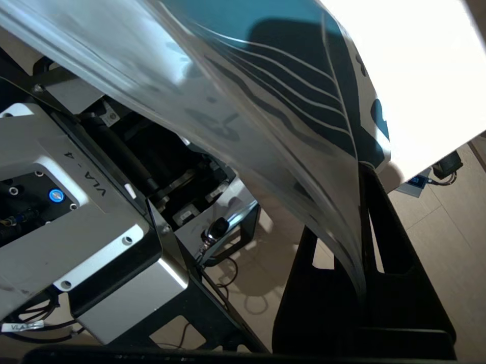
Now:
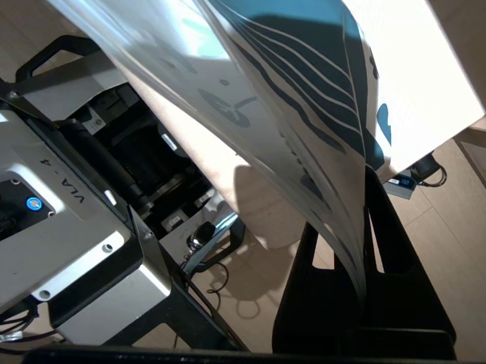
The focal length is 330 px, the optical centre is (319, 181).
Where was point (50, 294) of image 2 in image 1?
[71, 285]
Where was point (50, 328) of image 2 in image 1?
[70, 317]
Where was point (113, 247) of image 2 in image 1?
[132, 240]
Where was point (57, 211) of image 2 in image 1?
[80, 203]
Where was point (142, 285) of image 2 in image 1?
[161, 278]
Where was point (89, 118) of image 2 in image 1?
[104, 112]
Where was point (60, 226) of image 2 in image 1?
[83, 218]
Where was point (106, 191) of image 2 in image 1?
[126, 185]
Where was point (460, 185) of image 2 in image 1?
[469, 184]
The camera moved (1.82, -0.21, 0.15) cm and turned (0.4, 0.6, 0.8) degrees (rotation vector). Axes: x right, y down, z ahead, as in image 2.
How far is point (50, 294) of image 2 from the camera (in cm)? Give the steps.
In image 1: (71, 285)
Lens distortion: small
Without the rotation = (71, 285) rotated by (-0.4, -0.6, -0.8) degrees = (66, 292)
Disparity in x = 66 − 50 = 16 px
Pixels from centre = 66 − 319 = -253 px
Depth = (focal length × move right − pixels from centre × move ahead) ÷ disparity = (330 × 1.82 − (-253) × 0.15) ÷ 16 = (600.6 − (-37.95)) ÷ 16 = 638.55 ÷ 16 = 39.9 cm
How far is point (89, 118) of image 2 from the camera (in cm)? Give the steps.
In image 1: (104, 112)
Lens distortion: small
Without the rotation = (104, 112) rotated by (-0.4, -0.6, -0.8) degrees = (98, 117)
Disparity in x = 98 − 89 = 9 px, too small to triangulate
Depth by eye ≈ 72.6 cm
